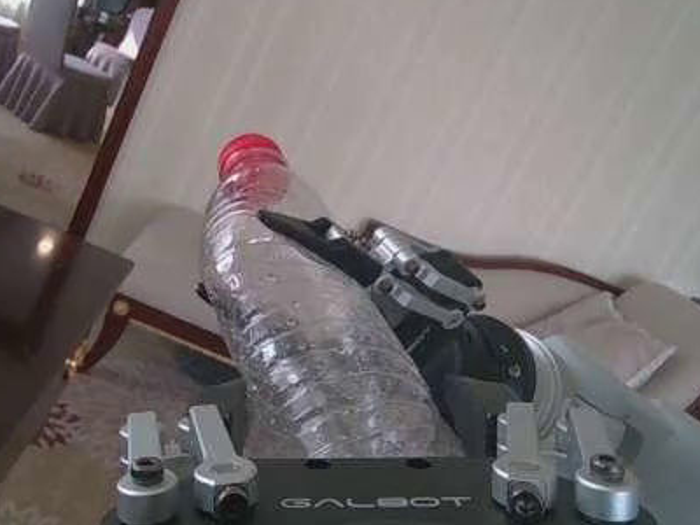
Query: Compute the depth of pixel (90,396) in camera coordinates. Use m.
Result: Pixel (90,396) sits about 1.854 meters away.
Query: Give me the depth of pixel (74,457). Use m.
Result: Somewhere near 1.605 meters.
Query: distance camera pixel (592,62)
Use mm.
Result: That's 2566 millimeters.
